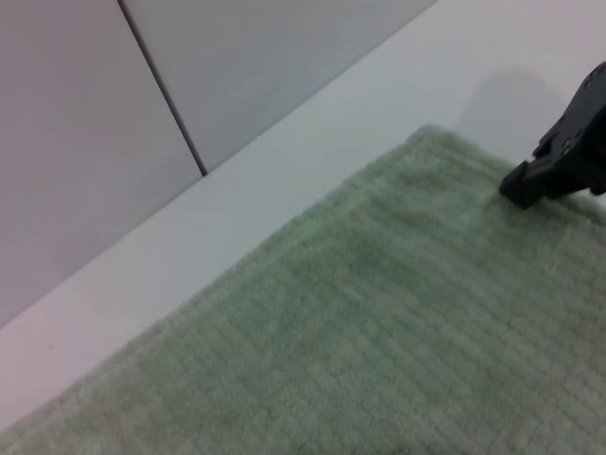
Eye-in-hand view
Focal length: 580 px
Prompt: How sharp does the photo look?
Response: Slightly soft and grainy.

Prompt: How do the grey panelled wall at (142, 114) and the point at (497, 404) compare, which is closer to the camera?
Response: the point at (497, 404)

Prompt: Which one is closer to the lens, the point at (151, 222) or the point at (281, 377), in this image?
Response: the point at (281, 377)

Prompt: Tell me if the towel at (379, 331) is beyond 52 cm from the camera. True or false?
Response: false

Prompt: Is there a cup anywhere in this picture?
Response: No, there is no cup in view.

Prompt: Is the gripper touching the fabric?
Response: Yes, the dark gripper at the right is at the edge of the green fabric.

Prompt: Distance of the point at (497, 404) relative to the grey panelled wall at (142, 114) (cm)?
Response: 26.4 cm

